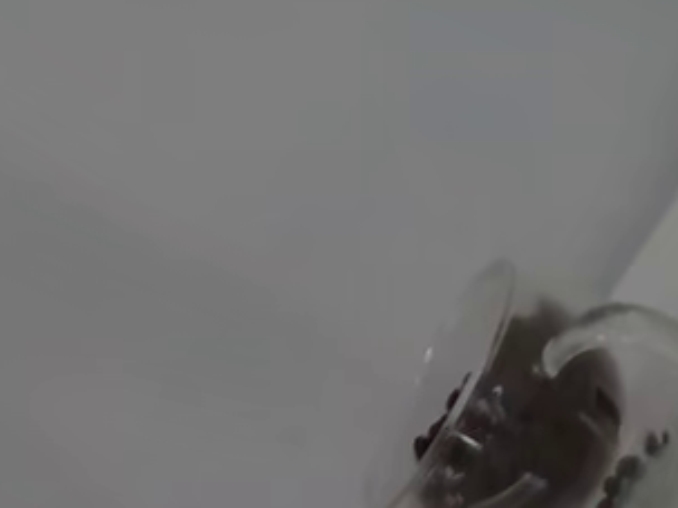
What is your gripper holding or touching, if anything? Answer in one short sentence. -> I can't tell, because no gripper fingers are clearly visible in this view.
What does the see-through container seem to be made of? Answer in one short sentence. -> It seems to be made of clear glass or plastic.
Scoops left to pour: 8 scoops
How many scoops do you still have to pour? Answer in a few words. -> 8 scoops
What is the Euclidean distance between the beans at pixel x=511, y=424 and pixel x=128, y=439? -> approx. 0.258m
I'm wondering how far pixel x=164, y=491 is from pixel x=354, y=473. -> approx. 0.087m
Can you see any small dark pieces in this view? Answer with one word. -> Yes
How much distance separates the camera from the beans at pixel x=511, y=424? -> approx. 0.403m
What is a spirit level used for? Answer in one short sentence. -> A spirit level is used to check whether a surface is perfectly horizontal or vertical.
